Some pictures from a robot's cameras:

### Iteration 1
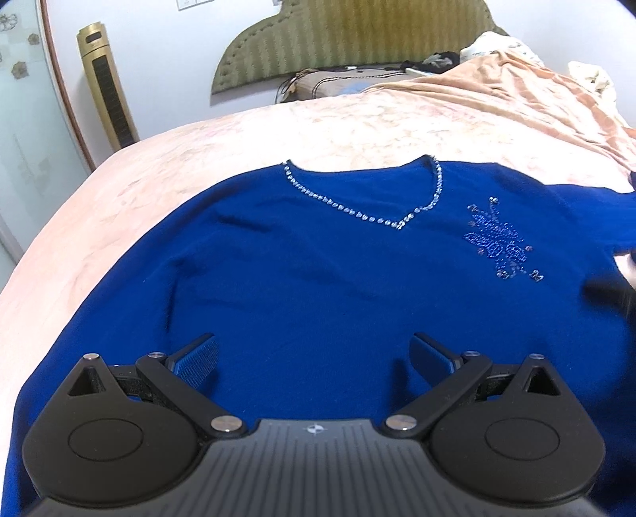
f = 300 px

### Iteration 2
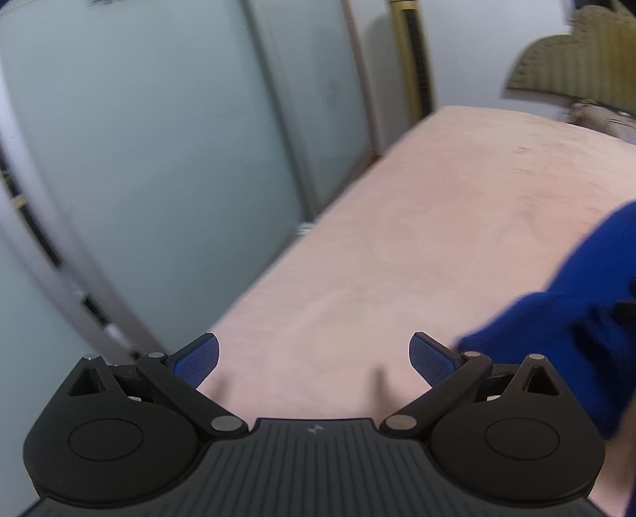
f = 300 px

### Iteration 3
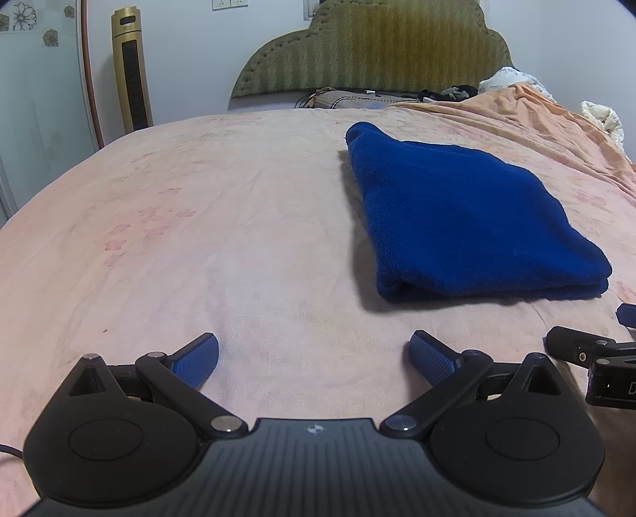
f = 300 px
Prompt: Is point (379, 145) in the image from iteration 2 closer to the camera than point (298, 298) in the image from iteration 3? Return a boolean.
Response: False

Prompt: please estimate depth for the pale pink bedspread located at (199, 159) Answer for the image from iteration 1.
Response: 451 mm.

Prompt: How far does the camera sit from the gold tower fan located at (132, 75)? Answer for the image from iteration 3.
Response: 856 mm.

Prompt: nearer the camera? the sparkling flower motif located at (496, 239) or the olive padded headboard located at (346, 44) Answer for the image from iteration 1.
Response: The sparkling flower motif.

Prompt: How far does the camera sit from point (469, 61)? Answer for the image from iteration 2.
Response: 1022 mm.

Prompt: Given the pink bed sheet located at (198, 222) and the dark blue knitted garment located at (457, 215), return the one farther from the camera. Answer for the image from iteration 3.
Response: The pink bed sheet.

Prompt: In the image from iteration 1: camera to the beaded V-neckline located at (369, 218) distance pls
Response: 274 mm.

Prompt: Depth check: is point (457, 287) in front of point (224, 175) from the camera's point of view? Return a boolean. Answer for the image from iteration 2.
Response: True

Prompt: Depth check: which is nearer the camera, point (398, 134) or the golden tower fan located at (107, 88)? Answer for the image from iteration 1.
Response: Point (398, 134).

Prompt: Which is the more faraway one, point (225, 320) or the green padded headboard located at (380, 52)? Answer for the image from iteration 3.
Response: The green padded headboard located at (380, 52).

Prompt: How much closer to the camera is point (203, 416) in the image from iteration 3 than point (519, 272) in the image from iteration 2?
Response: 148 mm.

